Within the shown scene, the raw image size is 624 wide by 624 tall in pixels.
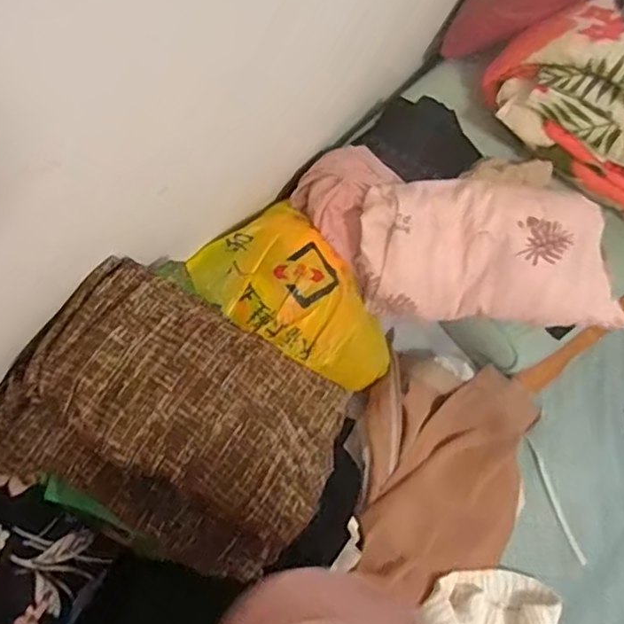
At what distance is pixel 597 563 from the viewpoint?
86.4 cm

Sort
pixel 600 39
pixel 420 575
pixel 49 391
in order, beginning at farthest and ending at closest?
pixel 420 575, pixel 600 39, pixel 49 391

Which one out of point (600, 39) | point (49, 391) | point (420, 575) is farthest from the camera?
point (420, 575)

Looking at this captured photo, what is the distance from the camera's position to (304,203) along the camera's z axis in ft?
2.456

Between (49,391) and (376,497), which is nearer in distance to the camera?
(49,391)

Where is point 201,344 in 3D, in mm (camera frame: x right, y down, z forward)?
(-86, 24, 461)

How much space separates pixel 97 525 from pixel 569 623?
2.146 feet

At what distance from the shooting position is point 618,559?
2.844 feet

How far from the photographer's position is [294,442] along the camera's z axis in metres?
0.473

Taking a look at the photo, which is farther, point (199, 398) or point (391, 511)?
point (391, 511)

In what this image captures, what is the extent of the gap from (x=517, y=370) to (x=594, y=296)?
0.130m

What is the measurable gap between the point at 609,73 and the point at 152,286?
0.549 meters

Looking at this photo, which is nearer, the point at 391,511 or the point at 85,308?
the point at 85,308

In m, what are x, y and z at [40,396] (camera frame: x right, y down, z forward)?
(-0.204, 0.063, 0.435)

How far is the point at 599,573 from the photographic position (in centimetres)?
86.5

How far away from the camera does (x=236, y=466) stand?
0.433 m

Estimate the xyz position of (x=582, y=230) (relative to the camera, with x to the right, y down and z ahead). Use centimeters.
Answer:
(30.3, -9.6, 74.3)

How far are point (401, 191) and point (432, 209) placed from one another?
0.129 feet

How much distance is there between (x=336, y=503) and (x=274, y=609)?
36.4 centimetres

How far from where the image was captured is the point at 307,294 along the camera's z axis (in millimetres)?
685

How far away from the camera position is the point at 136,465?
1.364 ft

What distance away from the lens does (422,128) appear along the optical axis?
0.792 meters

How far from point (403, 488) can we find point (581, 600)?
28.5 centimetres
